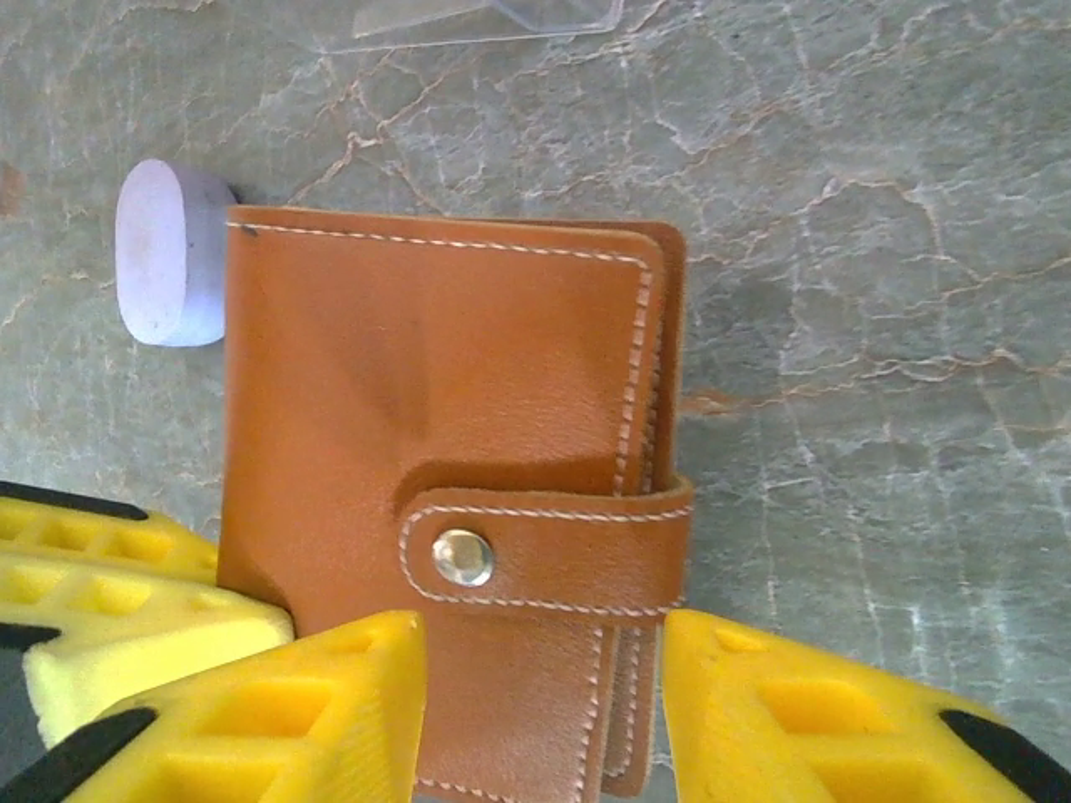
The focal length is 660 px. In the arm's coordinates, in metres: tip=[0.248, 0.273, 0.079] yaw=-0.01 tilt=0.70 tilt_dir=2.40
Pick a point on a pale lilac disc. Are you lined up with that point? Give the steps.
Pale lilac disc: at (168, 250)
Going straight down, the gripper lands at: (575, 622)
Error right in the picture ≈ -0.157 m
Error up in the picture ≈ 0.080 m
Picture right, in the arm's axes = (cos(yaw), sin(yaw)) = (cos(-0.01), sin(-0.01)) = (1.000, -0.010)
Picture up, in the arm's axes = (-sin(yaw), cos(yaw)) = (0.010, 1.000)
Move = error right × picture right + error up × picture up = -0.157 × (1.000, -0.010) + 0.080 × (0.010, 1.000) = (-0.156, 0.082) m
Target = tip + move = (0.248, 0.273) + (-0.156, 0.082) = (0.092, 0.355) m
Distance to move = √((-0.156)² + 0.082²) = 0.176 m
Lined up (within 0.02 m)? 0.176 ≥ 0.02, so no
